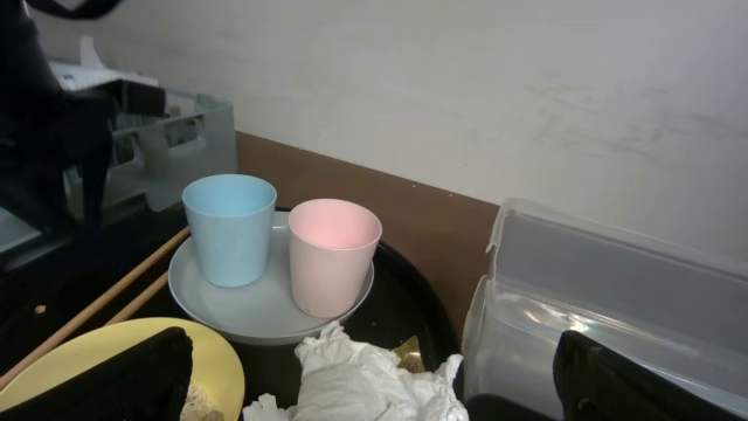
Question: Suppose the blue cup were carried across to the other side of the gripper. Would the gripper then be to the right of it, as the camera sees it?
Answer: No.

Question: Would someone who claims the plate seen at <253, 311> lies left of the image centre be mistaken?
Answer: No.

